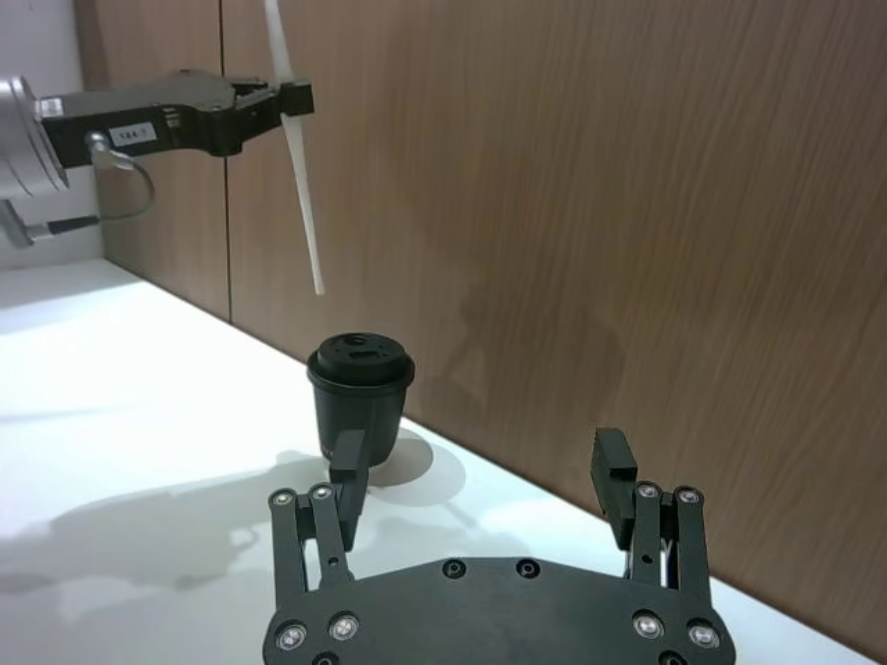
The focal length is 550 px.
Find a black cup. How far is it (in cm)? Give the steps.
Position in the image: (362, 373)
Opposite edges: (315, 389), (402, 405)
Apparent span = sqrt((402 - 315)^2 + (405 - 389)^2) = 88 px
Physical span: about 7.1 cm
Depth = focal length * physical span / apparent span = 550 * 7.1 / 88 = 44.4 cm
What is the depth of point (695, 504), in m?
0.146
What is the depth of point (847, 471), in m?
0.335
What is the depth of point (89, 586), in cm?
34.0
